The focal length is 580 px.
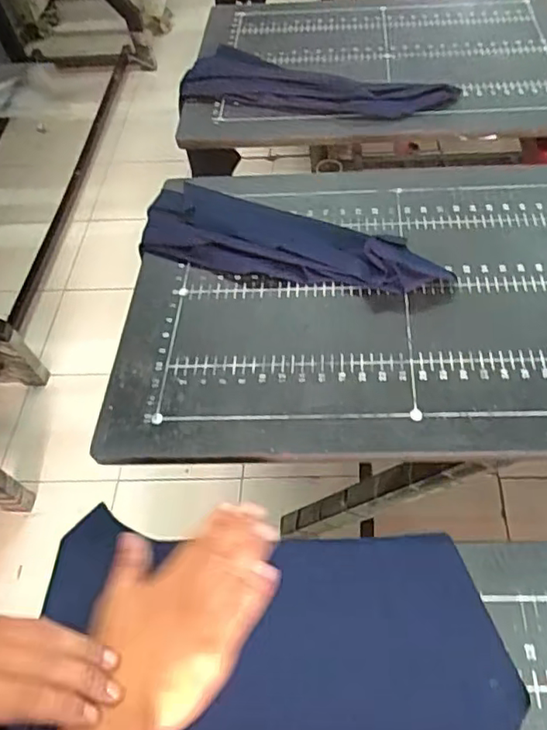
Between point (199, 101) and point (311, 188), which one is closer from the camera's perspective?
point (311, 188)

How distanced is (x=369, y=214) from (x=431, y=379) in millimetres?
247

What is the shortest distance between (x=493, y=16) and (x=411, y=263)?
1.865ft

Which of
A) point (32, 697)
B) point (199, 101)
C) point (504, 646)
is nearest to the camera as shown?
point (32, 697)

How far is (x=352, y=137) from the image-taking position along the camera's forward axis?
2.687ft

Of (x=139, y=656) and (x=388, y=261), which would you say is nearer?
(x=139, y=656)

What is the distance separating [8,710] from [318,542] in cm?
23.1

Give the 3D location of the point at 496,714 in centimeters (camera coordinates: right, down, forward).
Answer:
(15.7, 24.3, 41.2)

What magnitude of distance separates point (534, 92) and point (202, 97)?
509 millimetres

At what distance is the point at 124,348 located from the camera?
64.6 cm

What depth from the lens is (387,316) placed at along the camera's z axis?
0.621m

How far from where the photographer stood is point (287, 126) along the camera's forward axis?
0.835 meters

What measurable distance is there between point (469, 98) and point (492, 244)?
30.8 centimetres

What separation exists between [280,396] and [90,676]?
273 millimetres

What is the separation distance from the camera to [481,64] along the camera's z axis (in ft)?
2.899

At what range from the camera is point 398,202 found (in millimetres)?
713

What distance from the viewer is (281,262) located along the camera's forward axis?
26.11 inches

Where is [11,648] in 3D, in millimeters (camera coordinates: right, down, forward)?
(-166, 180, 408)

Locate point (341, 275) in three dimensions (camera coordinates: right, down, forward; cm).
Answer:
(7.7, -10.1, 64.7)

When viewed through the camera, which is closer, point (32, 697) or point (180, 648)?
point (32, 697)

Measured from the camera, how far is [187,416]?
582mm

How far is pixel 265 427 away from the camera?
56.1cm

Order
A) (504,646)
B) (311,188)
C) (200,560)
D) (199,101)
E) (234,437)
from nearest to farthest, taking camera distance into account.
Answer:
(504,646) < (200,560) < (234,437) < (311,188) < (199,101)
